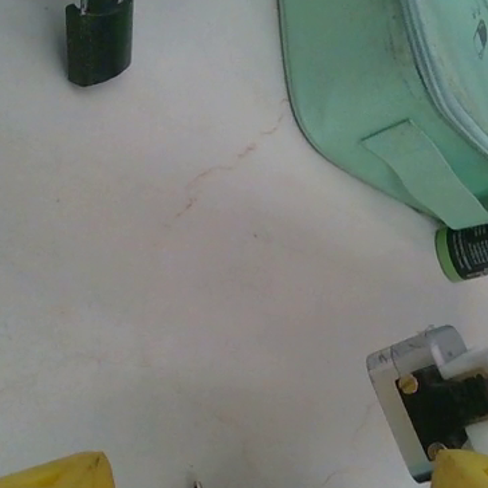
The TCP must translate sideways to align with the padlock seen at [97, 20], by 0.065 m to the left.
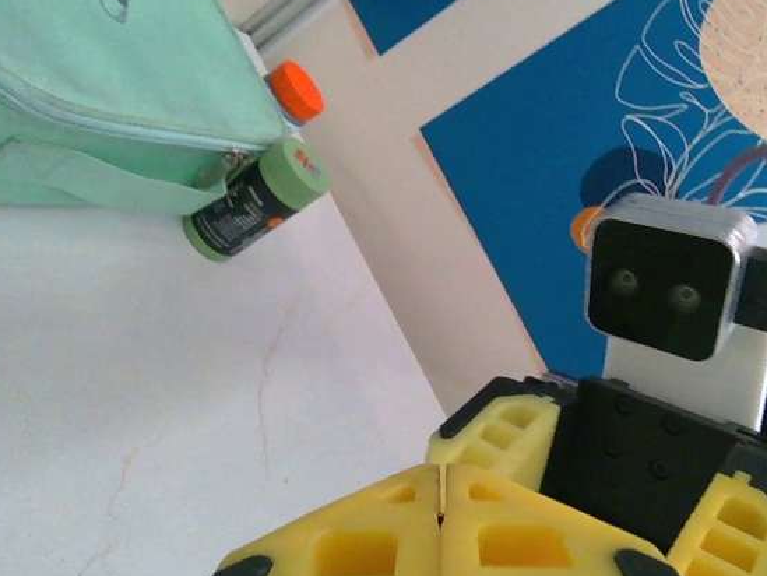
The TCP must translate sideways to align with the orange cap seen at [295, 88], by 0.124 m to the left.
